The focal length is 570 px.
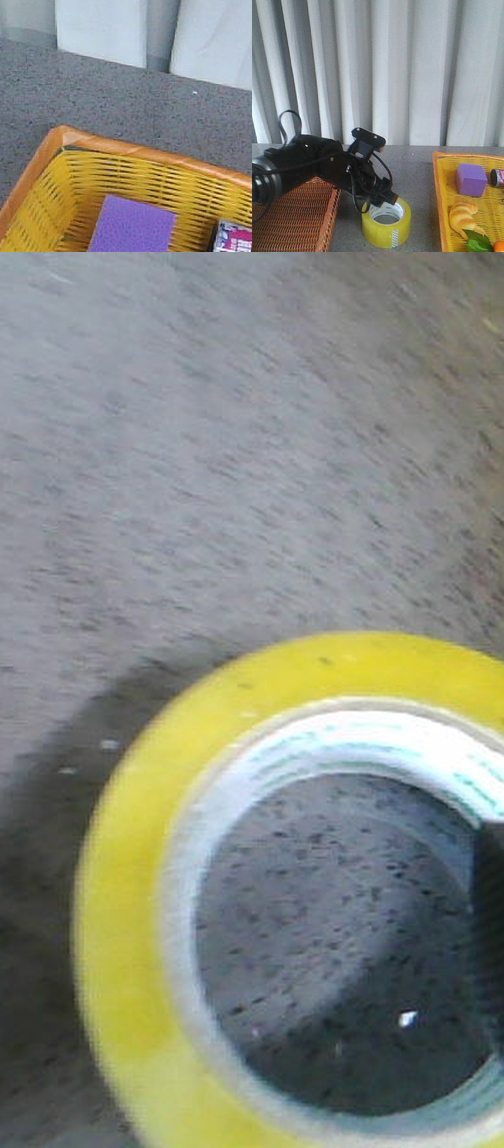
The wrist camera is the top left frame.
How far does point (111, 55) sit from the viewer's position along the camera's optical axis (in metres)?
0.664

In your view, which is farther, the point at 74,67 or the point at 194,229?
the point at 74,67

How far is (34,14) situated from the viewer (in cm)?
68.4

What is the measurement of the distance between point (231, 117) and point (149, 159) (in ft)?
0.516

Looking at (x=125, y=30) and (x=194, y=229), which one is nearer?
(x=194, y=229)

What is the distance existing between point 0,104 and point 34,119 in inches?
1.53

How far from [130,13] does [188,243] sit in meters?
0.246

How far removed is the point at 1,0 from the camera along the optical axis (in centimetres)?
67.5

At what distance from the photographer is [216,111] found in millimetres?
628

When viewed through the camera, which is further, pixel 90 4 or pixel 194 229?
pixel 90 4

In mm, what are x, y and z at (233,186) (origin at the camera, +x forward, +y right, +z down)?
(500, 95, 53)

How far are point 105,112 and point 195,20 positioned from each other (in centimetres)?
13.4

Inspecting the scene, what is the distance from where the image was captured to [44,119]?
601mm

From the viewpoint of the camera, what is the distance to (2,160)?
56.8cm

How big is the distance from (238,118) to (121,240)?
0.237 meters

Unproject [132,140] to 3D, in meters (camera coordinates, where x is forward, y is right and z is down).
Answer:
(0.595, 0.007, 0.015)

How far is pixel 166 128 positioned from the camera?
1.992 feet

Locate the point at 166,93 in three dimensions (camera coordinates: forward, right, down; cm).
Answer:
(63.7, 4.4, -3.5)

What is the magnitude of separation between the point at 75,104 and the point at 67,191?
12.8 centimetres

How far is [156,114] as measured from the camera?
61.8 centimetres

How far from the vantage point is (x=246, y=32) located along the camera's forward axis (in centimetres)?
58.8
